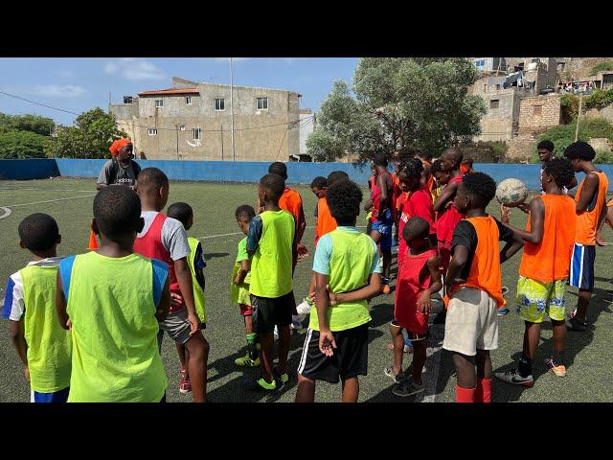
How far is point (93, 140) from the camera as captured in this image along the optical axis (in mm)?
43656

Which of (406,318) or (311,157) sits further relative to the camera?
(311,157)

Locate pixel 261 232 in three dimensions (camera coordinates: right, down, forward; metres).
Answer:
(-0.39, 0.02, 3.94)

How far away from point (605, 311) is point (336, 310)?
5011 millimetres

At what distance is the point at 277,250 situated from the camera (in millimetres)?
3967

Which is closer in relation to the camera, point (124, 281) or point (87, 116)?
point (124, 281)

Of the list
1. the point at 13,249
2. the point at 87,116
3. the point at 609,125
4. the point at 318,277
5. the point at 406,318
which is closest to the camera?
the point at 318,277

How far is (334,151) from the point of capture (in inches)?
1280

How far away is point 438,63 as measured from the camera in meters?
27.5

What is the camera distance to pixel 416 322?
3.94 m

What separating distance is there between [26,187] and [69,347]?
27.5 m

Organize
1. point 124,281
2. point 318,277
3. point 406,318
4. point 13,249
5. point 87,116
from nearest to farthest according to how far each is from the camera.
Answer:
point 124,281, point 318,277, point 406,318, point 13,249, point 87,116

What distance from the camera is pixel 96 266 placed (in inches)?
86.0

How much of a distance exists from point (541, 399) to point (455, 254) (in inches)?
73.7

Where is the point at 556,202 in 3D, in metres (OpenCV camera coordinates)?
(2.22, -0.24, 4.04)

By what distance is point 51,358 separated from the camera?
2.82 metres

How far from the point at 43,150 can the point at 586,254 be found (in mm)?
56888

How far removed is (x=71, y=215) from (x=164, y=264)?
14362 mm

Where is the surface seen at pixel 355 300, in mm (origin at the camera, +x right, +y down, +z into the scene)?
(337, 481, 3107)

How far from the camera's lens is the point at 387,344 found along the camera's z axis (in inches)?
203

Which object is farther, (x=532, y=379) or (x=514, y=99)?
(x=514, y=99)

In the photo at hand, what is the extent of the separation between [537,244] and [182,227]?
3053 mm

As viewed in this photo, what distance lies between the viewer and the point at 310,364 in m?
3.15
